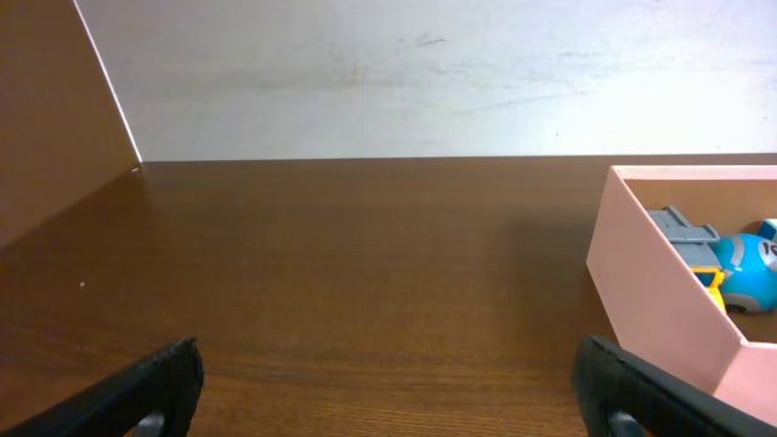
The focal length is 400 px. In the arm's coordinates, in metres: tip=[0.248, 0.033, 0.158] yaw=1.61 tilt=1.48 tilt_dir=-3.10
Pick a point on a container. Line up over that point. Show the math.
Container: at (662, 291)
Where the gripper would land: below the image
Offset right in the image ≈ 0.156 m
Offset up in the image ≈ 0.111 m
Image right, in the arm's axes = (cos(yaw), sin(yaw)) = (cos(1.61), sin(1.61)) = (-0.039, 0.999)
Image up, in the arm's axes = (-sin(yaw), cos(yaw)) = (-0.999, -0.039)
Move = offset right · image right + offset up · image up = 0.156 · (-0.039, 0.999) + 0.111 · (-0.999, -0.039) = (-0.117, 0.152) m
New position = tip + move = (0.248, 0.033) + (-0.117, 0.152) = (0.131, 0.185) m
Distance to move = √((-0.117)² + 0.152²) = 0.192 m
Lined up before the move (within 0.02 m)? 0.192 ≥ 0.02, so no
